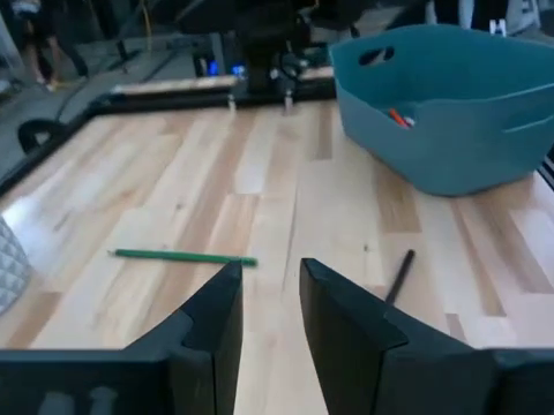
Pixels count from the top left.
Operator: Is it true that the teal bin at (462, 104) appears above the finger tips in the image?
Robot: yes
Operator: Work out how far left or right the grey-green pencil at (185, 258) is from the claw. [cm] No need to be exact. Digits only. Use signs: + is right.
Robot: -6
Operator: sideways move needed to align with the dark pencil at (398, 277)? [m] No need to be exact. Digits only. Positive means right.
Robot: 0.14
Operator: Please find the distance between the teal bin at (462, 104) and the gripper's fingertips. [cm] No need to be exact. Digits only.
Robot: 32
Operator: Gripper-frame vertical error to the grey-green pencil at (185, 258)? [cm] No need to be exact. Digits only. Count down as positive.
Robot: 13
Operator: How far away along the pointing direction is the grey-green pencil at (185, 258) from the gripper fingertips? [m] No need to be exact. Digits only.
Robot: 0.27
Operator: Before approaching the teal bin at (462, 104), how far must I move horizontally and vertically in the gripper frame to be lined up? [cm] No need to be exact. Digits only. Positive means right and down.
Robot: [19, -3]
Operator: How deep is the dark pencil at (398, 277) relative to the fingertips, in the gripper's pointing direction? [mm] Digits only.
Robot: 204
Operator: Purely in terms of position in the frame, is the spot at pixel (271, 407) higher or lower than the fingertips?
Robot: lower
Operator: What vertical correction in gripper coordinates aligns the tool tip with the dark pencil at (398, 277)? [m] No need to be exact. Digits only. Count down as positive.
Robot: 0.12
